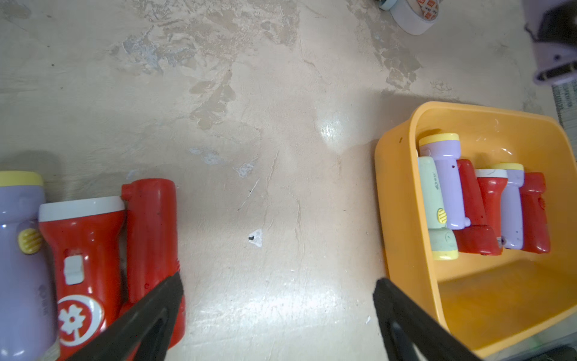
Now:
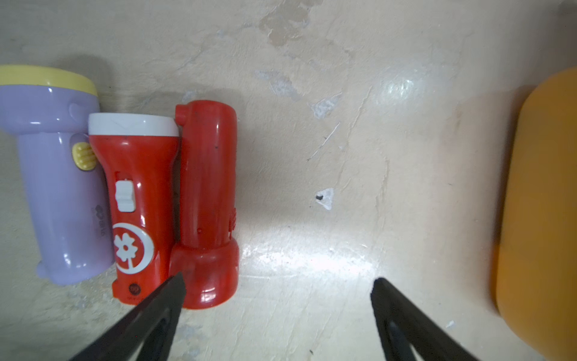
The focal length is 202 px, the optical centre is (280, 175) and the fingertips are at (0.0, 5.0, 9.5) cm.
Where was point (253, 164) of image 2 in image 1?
[193, 220]
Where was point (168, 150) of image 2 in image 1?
[114, 223]
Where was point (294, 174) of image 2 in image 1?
[229, 222]
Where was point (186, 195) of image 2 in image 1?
[133, 257]
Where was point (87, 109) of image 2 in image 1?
[35, 200]
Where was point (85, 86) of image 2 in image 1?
[33, 180]
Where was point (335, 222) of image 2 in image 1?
[267, 255]
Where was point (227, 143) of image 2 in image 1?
[168, 208]
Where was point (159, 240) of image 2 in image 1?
[107, 304]
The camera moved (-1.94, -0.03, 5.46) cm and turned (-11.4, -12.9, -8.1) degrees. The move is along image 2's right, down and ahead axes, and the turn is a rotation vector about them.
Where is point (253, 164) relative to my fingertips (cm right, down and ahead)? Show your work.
In image 1: (193, 220)
Lens distortion: small, but non-square pixels can throw off triangulation
Depth by eye ≈ 16.4 cm
Right of the camera = (x − centre x) × depth ÷ focal length = (253 − 280) × 16.4 ÷ 202 = -2.2 cm
Down from the camera = (y − centre y) × depth ÷ focal length = (164 − 175) × 16.4 ÷ 202 = -0.9 cm
From the fingertips = (right, down, depth) − fingertips = (-2.2, -0.9, 16.4) − (0.0, 5.0, 9.5) = (-2.2, -5.9, 6.9) cm
If I closed now, would that point be between the fingertips? no
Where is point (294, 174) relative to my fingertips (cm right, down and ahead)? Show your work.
In image 1: (229, 222)
Lens distortion: small
Corrected for the turn = (229, 222) rotated by (11.4, 12.9, 8.1) degrees = (273, 176)
Disparity in x = 273 − 294 = -21 px
Pixels from centre = 273 − 280 = -7 px
Depth = (focal length × move right − pixels from centre × move ahead) ÷ disparity = (202 × (-1.94) − (-7) × 5.46) ÷ (-21) = (-391.88 − (-38.22)) ÷ (-21) = -353.66 ÷ (-21) = 16.8 cm
Right of the camera = (x − centre x) × depth ÷ focal length = (294 − 280) × 16.8 ÷ 202 = 1.2 cm
Down from the camera = (y − centre y) × depth ÷ focal length = (174 − 175) × 16.8 ÷ 202 = -0.1 cm
From the fingertips = (right, down, depth) − fingertips = (1.2, -0.1, 16.8) − (0.0, 5.0, 9.5) = (1.2, -5.1, 7.3) cm
If I closed now, would that point be between the fingertips? no
